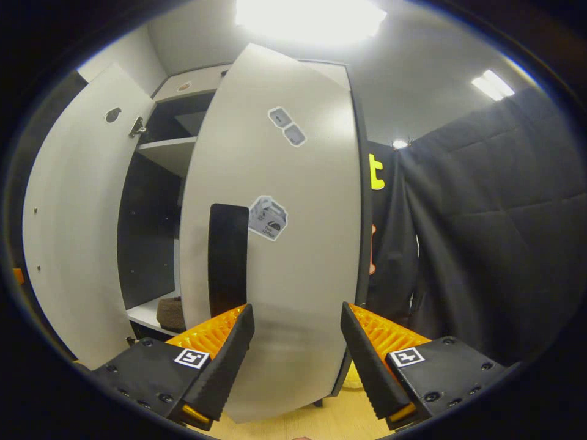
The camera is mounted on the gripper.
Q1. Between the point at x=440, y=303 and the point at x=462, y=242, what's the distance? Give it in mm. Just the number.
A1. 351

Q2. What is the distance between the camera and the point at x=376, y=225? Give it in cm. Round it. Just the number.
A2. 104

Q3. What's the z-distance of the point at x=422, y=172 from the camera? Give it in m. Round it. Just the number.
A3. 0.91

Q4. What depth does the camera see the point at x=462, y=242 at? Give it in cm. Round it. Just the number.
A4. 62

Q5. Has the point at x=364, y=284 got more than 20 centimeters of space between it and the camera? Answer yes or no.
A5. yes

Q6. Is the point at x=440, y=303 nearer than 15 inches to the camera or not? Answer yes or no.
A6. no

